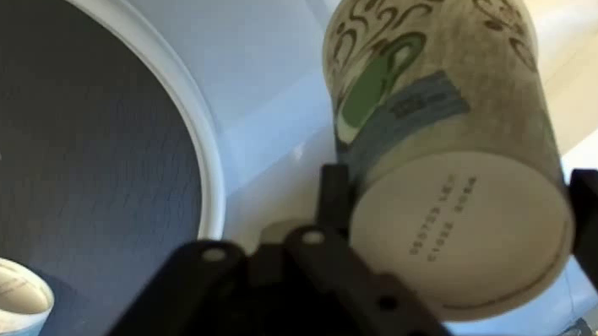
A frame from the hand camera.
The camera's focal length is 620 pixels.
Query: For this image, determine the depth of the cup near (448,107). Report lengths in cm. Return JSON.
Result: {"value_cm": 15.8}
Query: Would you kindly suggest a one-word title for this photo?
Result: Grasp
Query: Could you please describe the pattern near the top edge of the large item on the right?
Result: brown swirls
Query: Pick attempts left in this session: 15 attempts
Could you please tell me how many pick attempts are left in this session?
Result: 15 attempts
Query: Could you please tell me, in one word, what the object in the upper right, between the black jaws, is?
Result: cup
